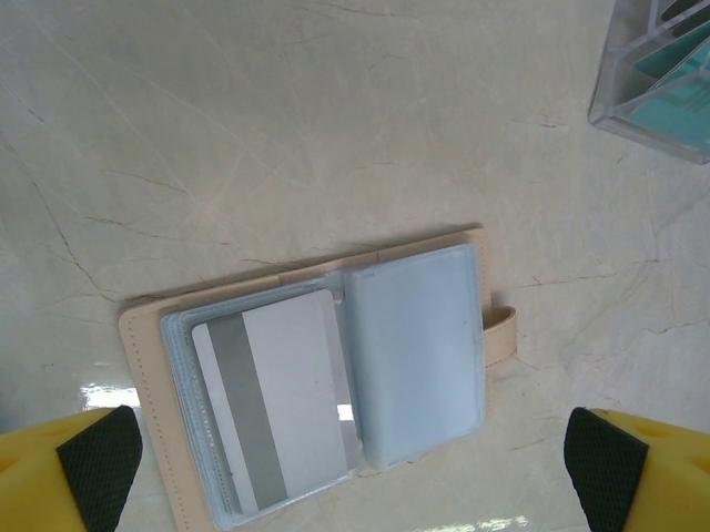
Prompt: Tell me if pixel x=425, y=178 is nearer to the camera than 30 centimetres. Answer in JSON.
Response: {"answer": true}

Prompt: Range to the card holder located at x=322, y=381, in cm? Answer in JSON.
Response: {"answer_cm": 17.9}

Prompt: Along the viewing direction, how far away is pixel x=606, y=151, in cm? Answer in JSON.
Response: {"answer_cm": 22.9}

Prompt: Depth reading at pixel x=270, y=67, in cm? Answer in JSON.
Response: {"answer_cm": 15.4}

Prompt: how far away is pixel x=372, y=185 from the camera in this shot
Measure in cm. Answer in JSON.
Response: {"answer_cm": 18.0}

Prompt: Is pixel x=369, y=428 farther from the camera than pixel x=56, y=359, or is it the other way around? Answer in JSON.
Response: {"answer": "pixel x=369, y=428"}

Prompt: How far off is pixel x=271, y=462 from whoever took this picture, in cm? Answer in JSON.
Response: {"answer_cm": 17.6}

